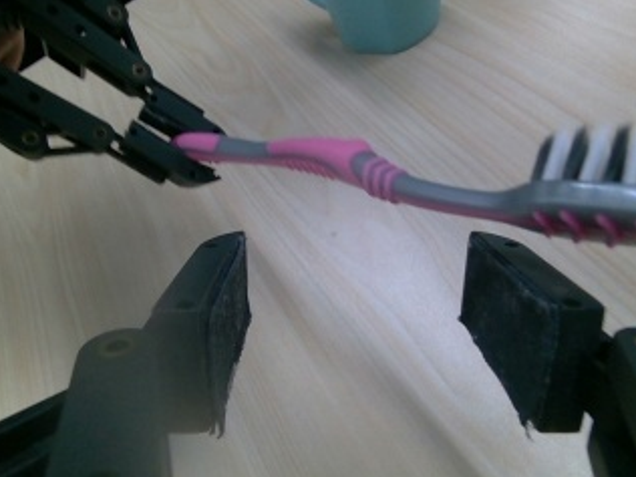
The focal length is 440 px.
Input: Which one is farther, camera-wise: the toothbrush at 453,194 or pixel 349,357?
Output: Pixel 349,357.
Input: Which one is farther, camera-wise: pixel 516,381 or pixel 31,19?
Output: Pixel 31,19.
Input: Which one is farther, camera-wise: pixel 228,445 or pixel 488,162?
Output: Pixel 488,162.
